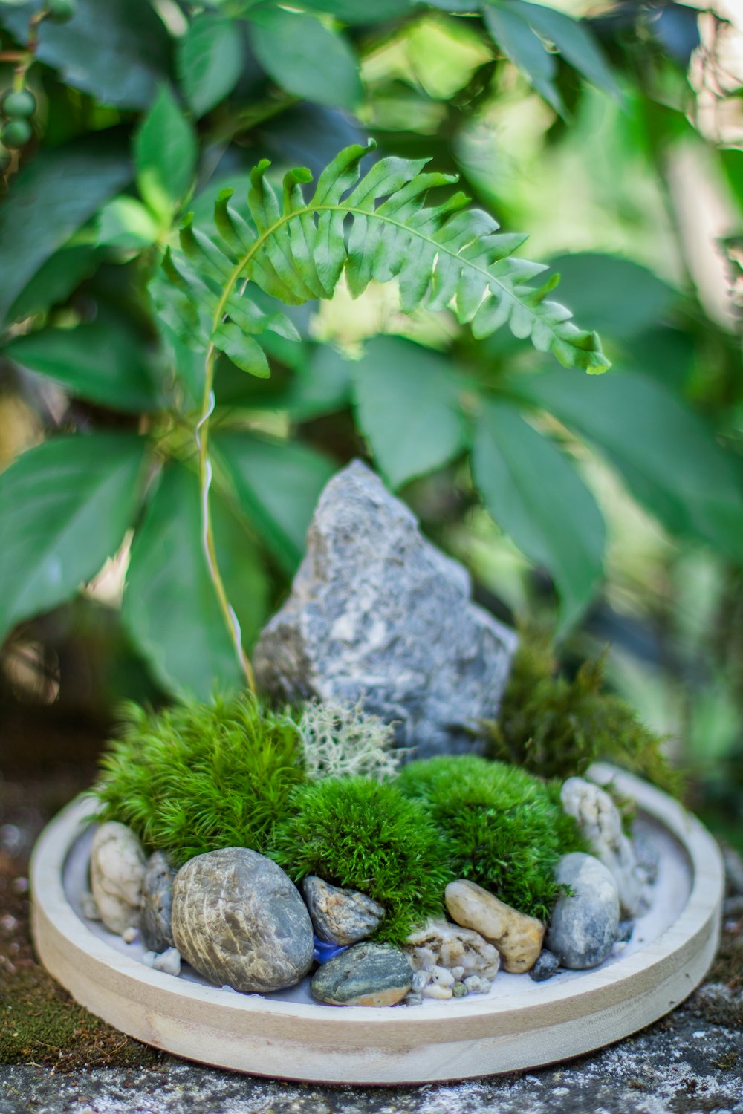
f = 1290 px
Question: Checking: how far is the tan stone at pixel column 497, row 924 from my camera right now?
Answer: 361mm.

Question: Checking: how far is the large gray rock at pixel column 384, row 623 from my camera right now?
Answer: 417mm.

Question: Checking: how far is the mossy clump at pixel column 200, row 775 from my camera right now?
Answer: 384mm.

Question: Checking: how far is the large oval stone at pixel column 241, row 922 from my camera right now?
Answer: 344mm.

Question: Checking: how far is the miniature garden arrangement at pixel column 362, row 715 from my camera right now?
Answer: 407mm.

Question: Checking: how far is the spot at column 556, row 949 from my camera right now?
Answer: 367mm.

